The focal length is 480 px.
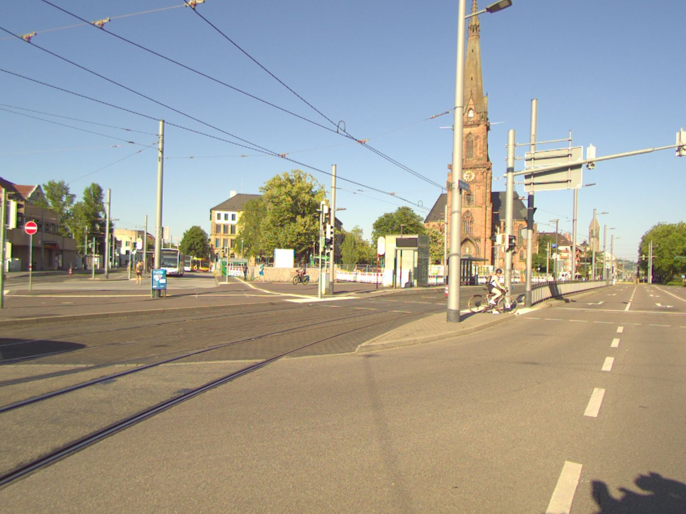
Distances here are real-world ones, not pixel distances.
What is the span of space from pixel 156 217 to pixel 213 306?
21.8 ft

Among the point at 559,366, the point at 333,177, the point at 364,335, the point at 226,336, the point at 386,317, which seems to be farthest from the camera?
the point at 333,177

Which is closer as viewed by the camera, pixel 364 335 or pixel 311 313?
pixel 364 335

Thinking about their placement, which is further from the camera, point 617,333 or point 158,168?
point 158,168

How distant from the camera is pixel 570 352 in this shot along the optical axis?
9151 millimetres

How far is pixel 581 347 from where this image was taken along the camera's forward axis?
962cm

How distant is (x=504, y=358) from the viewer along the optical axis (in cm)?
823

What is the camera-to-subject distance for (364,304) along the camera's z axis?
19.7 metres

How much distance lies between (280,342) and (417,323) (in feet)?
13.8

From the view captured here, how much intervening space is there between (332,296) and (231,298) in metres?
6.32

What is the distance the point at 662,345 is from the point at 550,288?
65.8 ft

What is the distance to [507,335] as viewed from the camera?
10897 millimetres

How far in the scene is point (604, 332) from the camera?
12.1 metres

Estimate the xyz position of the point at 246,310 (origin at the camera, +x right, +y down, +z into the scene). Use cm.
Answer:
(-321, 171, 1544)

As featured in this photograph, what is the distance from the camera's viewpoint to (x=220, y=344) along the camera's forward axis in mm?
8934

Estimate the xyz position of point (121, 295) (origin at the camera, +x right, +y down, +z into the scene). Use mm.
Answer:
(-9737, 1631, 20158)

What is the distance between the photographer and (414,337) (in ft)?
33.5

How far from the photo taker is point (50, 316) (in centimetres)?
1164

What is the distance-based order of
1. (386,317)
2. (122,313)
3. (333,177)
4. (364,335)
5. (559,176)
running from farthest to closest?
(333,177), (559,176), (386,317), (122,313), (364,335)

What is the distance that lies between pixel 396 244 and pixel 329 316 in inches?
822

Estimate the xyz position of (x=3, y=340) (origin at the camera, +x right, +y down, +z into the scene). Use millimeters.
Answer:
(-6265, 1492, 8265)

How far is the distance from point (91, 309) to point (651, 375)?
42.7 ft

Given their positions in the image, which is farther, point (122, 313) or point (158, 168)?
point (158, 168)
